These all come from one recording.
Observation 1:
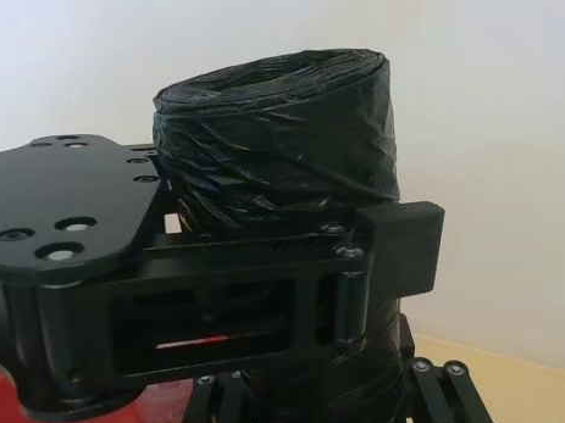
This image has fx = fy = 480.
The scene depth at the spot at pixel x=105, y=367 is 0.070 m.
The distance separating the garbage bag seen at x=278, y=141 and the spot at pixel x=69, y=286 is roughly 0.047 m.
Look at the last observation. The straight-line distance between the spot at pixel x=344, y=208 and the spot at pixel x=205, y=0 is 0.373 m.
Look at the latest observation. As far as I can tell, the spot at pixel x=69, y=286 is 0.066 m from the camera.
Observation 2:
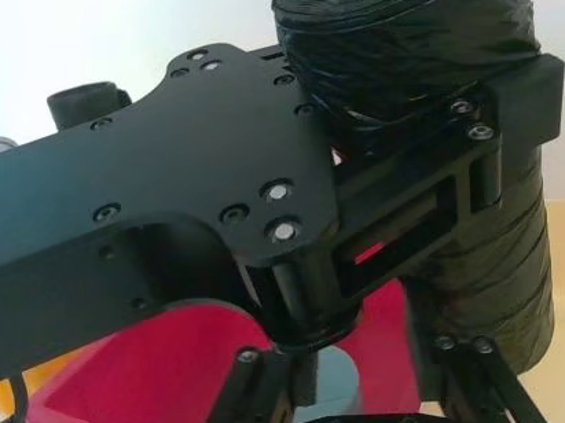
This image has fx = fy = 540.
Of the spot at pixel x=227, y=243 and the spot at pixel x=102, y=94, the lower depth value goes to the spot at pixel x=227, y=243.
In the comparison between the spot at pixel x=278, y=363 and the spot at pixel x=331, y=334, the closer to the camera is the spot at pixel x=331, y=334.
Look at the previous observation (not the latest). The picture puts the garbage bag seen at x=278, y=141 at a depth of 0.094 m.
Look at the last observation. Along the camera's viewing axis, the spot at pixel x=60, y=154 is 0.118 m out.
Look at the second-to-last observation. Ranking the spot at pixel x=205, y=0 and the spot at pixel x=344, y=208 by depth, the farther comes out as the spot at pixel x=205, y=0.
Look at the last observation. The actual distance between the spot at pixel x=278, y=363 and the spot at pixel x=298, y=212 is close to 0.068 m.
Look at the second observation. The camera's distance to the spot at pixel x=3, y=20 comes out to 0.661 m.
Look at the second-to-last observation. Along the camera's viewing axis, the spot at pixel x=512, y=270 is 0.388 m out.
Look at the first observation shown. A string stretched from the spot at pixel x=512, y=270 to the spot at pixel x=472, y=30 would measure 0.195 m.
